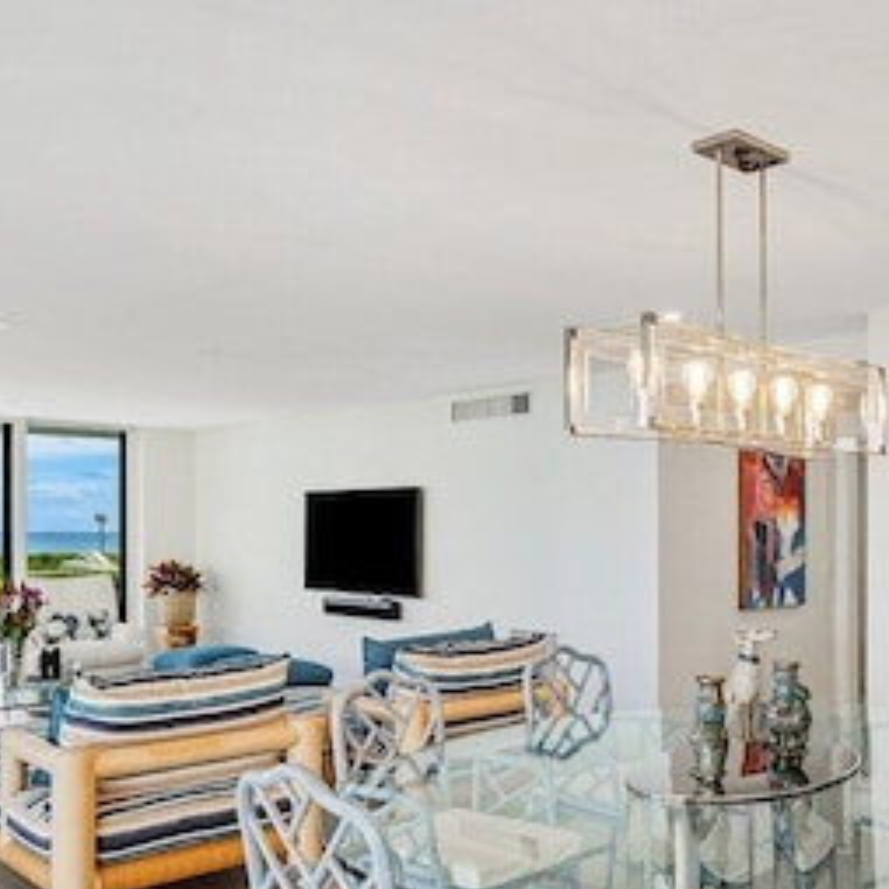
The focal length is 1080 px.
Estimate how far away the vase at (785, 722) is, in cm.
311.3
